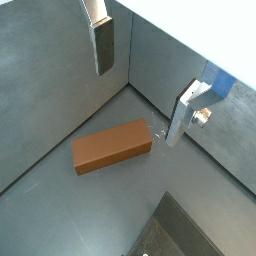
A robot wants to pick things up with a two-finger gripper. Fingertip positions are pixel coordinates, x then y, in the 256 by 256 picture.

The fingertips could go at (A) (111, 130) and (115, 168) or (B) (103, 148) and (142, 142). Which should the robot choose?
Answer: A

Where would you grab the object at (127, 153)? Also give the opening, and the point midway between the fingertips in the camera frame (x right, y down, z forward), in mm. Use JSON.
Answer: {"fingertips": [[104, 128], [108, 176]], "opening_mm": 84, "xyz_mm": [-38, 33, 318]}

